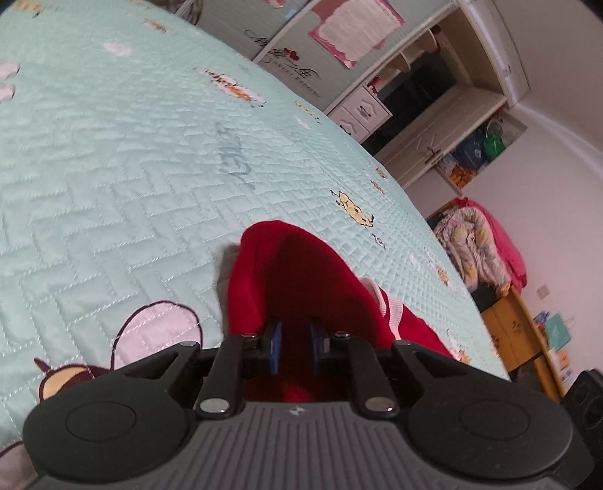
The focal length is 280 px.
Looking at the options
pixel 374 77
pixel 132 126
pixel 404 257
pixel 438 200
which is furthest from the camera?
pixel 438 200

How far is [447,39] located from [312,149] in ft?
9.031

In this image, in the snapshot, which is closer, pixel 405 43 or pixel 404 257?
pixel 404 257

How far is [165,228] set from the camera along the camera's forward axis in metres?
0.166

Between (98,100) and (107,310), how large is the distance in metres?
0.203

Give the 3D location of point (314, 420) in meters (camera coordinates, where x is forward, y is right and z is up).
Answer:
(0.059, 0.004, -0.039)

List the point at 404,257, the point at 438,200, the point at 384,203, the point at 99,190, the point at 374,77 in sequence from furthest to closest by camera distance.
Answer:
the point at 438,200 > the point at 374,77 > the point at 384,203 > the point at 404,257 > the point at 99,190

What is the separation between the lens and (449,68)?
7.720 feet

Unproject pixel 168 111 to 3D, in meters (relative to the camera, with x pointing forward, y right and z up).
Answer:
(0.253, -0.139, 0.159)

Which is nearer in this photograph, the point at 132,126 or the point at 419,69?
the point at 132,126

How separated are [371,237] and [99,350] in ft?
1.440

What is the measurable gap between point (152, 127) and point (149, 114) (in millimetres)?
25

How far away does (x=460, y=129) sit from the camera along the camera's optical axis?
2208mm

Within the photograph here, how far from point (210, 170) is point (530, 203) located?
2.568 metres

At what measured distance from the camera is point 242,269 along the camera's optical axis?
0.175 m

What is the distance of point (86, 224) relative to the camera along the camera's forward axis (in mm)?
122

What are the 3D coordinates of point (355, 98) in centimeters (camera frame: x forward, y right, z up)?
(192.4, 47.1, 125.2)

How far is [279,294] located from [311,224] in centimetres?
15.9

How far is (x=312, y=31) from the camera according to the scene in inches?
57.70

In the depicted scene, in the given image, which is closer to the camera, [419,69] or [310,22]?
[310,22]

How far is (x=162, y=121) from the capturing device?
234mm

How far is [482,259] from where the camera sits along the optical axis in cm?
138.9

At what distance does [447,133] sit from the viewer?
2.329m
